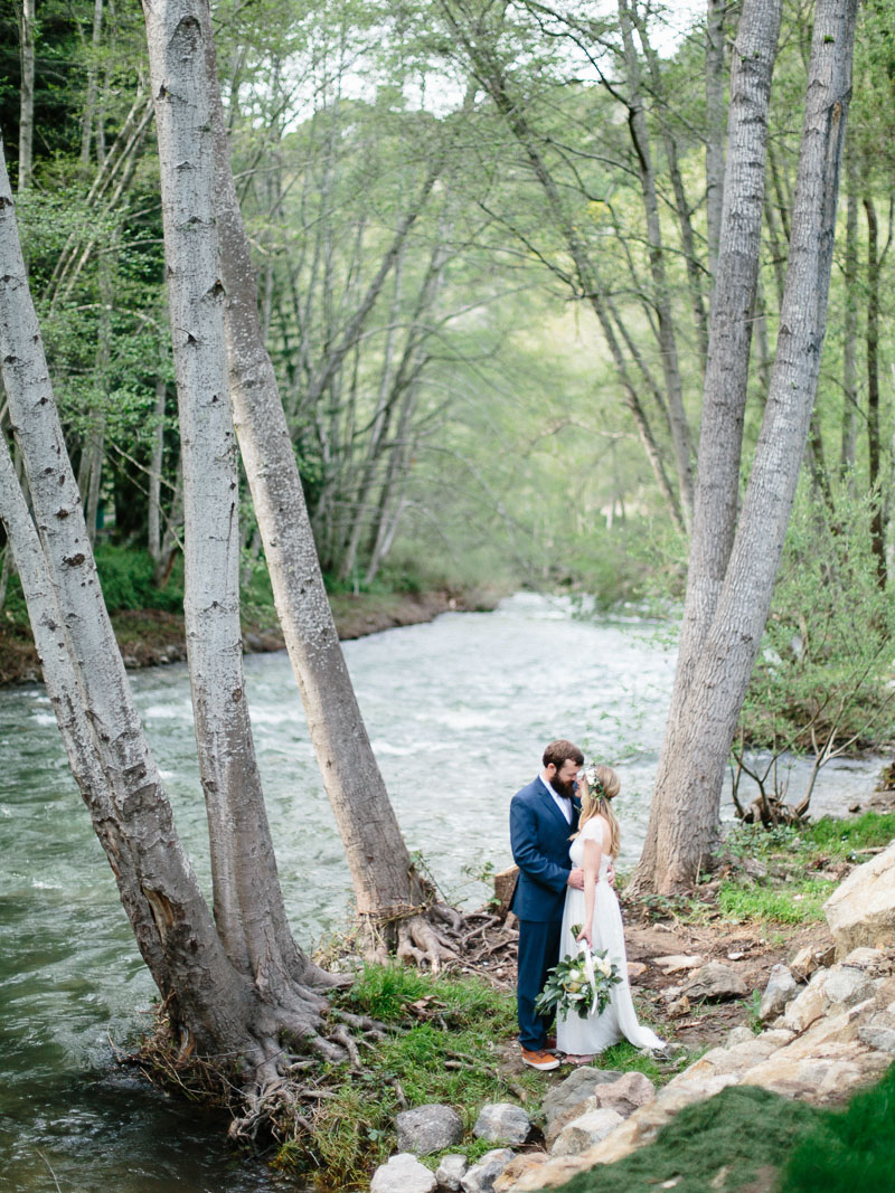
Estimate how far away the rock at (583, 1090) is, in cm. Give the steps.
Opposite edges: (544, 1122), (620, 1071)
Actual size ~ 42.2 cm
Size in pixels = sqrt((620 - 544)**2 + (1122 - 1071)**2) = 92 px
Focal length ~ 1050 px
Distance = focal length * actual size / size in pixels = 1050 * 42.2 / 92 = 481.6 cm
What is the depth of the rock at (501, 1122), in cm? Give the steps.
Opposite edges: (472, 1129), (530, 1129)
Actual size ~ 26.2 cm
Size in pixels = 530 - 472 = 58 px
Distance = focal length * actual size / size in pixels = 1050 * 26.2 / 58 = 474.3 cm
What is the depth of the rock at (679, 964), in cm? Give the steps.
Opposite edges: (657, 966), (703, 957)
Actual size ~ 28.0 cm
Size in pixels = sqrt((703 - 657)**2 + (966 - 957)**2) = 47 px
Distance = focal length * actual size / size in pixels = 1050 * 28.0 / 47 = 625.5 cm
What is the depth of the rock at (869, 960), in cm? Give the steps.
Opposite edges: (838, 962), (892, 964)
Actual size ~ 25.3 cm
Size in pixels = sqrt((892 - 838)**2 + (964 - 962)**2) = 54 px
Distance = focal length * actual size / size in pixels = 1050 * 25.3 / 54 = 491.9 cm
